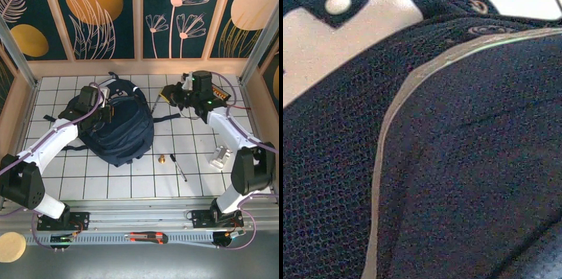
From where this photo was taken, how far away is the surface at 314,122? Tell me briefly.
143 millimeters from the camera.
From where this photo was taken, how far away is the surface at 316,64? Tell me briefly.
209 millimeters from the camera.
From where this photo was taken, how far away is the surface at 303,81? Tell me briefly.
205 millimeters from the camera.
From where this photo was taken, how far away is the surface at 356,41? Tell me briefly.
214 millimeters from the camera.
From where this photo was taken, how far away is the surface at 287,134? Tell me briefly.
144 millimeters from the camera.
